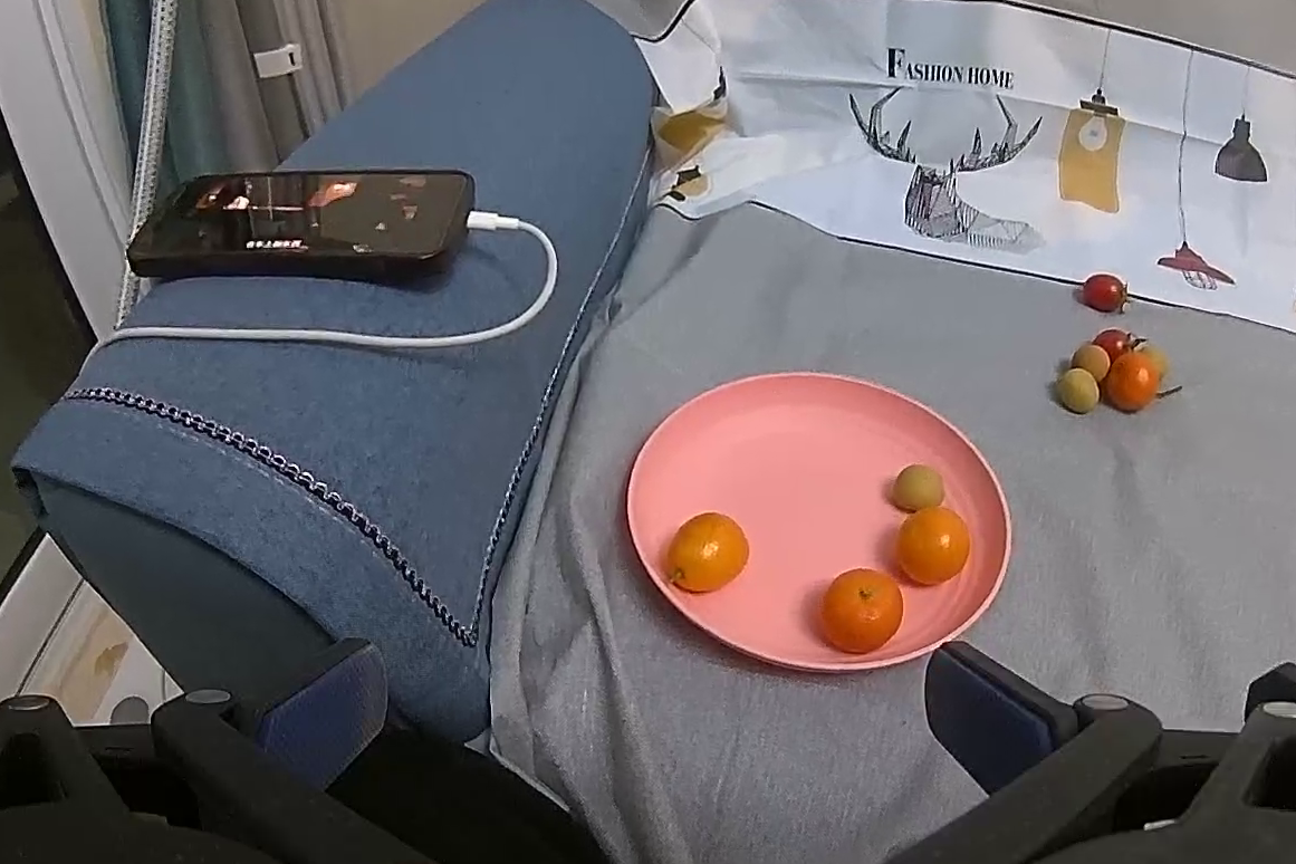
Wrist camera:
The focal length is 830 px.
Which of the two, the blue cushion @ x=363, y=479 or the small yellow-green round fruit @ x=915, y=489, is further from the camera?
The small yellow-green round fruit
How far away from the viewer does the cherry tomato @ x=1102, y=293 sit? Answer in centimeters.
56.6 cm
Can you tell whether the pink plate is broader than 10 cm?
Yes
What is the distance between the camera and the phone? Answer in centimeters.
34.3 cm
